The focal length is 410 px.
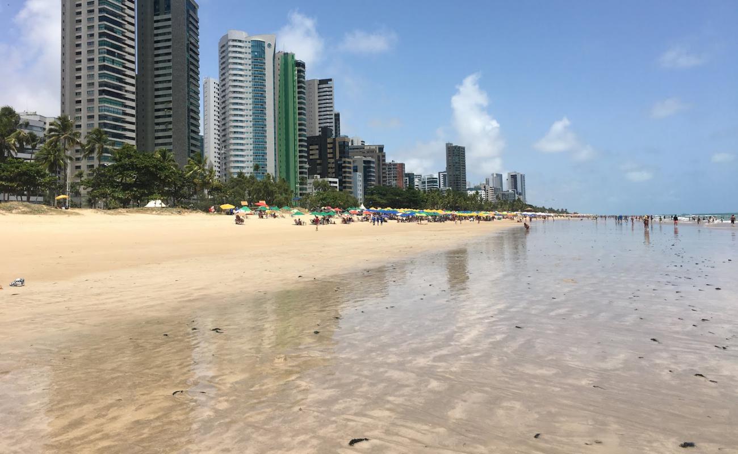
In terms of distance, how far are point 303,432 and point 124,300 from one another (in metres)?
8.76

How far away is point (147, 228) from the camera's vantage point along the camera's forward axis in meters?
39.8

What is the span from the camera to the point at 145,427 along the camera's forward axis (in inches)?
163

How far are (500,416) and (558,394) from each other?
1084mm

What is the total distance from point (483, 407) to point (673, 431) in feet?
5.98

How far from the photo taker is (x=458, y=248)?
2842 cm

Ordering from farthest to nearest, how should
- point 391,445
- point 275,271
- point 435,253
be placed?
point 435,253 → point 275,271 → point 391,445

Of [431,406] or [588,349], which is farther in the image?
[588,349]

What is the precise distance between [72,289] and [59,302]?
6.28 feet

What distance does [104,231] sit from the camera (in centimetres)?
3494

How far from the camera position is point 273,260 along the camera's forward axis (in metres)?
19.5

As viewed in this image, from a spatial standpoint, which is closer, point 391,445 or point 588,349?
point 391,445

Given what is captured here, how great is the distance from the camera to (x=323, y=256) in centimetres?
2194

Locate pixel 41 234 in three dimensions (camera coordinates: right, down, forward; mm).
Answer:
(-24069, 522, 29938)

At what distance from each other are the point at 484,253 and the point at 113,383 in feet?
70.3

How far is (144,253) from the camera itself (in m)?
21.8

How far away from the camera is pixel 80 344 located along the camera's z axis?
277 inches

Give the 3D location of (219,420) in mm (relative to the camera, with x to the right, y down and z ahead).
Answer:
(-1562, 2024, 4250)

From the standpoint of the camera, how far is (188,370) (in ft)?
19.0

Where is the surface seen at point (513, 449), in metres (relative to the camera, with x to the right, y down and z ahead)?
(1.32, 2.03, 3.71)

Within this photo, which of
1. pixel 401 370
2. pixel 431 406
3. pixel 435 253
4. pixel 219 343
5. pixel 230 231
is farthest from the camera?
pixel 230 231

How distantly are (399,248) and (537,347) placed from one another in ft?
70.2

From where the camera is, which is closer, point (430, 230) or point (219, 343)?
point (219, 343)
